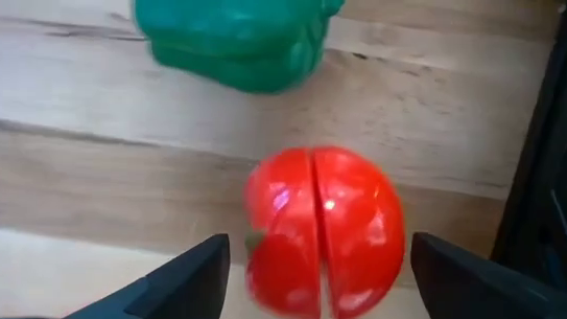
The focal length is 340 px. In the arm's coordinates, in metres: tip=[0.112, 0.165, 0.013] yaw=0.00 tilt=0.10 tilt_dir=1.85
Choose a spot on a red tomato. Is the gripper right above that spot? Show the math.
Red tomato: pixel (324, 208)
Going straight down, the gripper lands at: (326, 247)
Error right in the image ~ -0.002 m
Error up in the image ~ 0.019 m
Image right, in the arm's axes = (cos(yaw), sin(yaw)) = (cos(0.00), sin(0.00)) = (1.000, 0.000)
Image up, in the arm's axes = (-sin(yaw), cos(yaw)) = (0.000, 1.000)
Move = error right * image right + error up * image up = -0.002 * (1.000, 0.000) + 0.019 * (0.000, 1.000) = (-0.002, 0.019) m
New position = tip + move = (0.112, 0.165) + (-0.002, 0.019) = (0.110, 0.184) m
Distance to move = sqrt((-0.002)**2 + 0.019**2) = 0.019 m
Lined up (within 0.02 m)? 0.019 < 0.02, so yes
